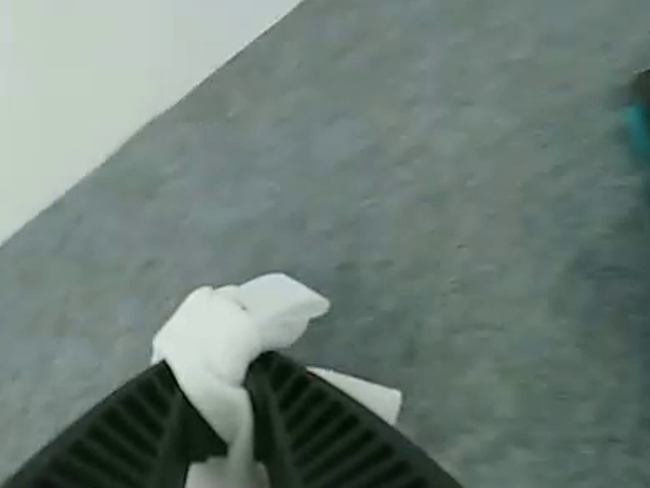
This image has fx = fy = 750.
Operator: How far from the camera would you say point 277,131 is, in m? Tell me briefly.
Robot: Point 277,131 appears at a camera distance of 0.532m.
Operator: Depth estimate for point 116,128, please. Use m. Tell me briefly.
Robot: From the viewpoint of this photo, point 116,128 is 0.511m away.
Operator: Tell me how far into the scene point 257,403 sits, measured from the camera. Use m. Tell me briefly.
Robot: The camera sees point 257,403 at a depth of 0.121m.
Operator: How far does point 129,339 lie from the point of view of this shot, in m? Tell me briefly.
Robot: From the viewpoint of this photo, point 129,339 is 0.449m away.
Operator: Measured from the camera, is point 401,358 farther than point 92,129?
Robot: No
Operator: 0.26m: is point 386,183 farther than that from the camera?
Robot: Yes
